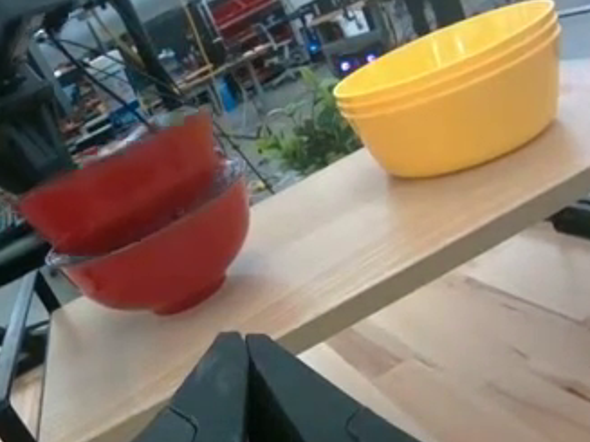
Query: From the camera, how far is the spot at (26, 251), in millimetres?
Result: 1108 mm
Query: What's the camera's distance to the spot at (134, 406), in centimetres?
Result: 23.8 cm
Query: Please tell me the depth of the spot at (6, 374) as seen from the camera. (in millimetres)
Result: 237 mm
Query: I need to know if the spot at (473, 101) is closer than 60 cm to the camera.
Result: yes
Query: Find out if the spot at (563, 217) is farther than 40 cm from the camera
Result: yes
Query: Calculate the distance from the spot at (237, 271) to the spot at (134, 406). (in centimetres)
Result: 11.2 cm
